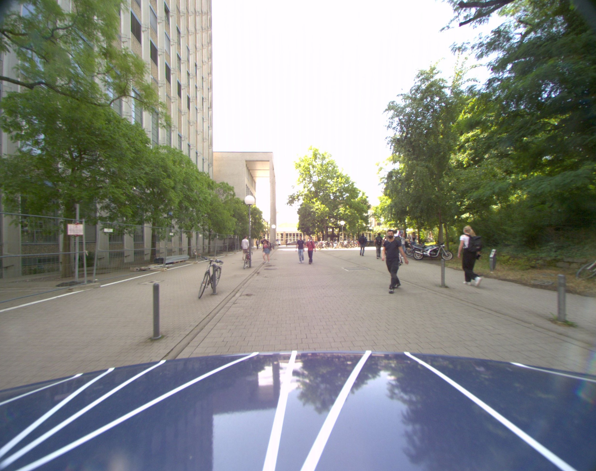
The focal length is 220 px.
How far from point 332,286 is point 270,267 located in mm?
6414

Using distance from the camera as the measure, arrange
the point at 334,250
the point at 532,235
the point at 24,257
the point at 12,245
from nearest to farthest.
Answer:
the point at 532,235 < the point at 12,245 < the point at 24,257 < the point at 334,250

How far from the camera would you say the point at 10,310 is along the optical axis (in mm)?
4695

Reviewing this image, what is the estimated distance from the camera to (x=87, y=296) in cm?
593

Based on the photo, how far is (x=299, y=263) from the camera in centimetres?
1386

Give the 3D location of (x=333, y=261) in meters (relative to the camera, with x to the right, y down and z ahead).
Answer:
(2.42, 1.83, 15.10)

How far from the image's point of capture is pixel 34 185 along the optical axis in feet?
24.9

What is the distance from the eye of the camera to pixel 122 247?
60.4 ft

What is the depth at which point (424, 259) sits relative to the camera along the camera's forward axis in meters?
14.0

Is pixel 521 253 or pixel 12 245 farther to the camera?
pixel 12 245

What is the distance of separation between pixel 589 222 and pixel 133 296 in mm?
15115

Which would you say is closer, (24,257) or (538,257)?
(538,257)

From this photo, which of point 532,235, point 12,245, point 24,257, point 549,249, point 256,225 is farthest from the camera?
point 256,225

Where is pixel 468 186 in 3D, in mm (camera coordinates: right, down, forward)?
(8743, -2493, 11477)

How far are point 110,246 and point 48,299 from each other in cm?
1454

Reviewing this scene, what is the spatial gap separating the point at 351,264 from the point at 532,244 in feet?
25.6

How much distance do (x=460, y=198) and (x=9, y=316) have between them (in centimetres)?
1673

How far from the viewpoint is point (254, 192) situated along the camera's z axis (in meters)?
54.2

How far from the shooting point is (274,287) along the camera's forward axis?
7.64 m

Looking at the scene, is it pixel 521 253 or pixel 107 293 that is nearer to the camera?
pixel 107 293

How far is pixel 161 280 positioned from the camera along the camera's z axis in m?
8.39

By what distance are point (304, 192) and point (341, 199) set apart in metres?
7.89

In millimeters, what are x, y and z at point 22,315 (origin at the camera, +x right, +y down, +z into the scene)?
(-5759, 1677, 4447)
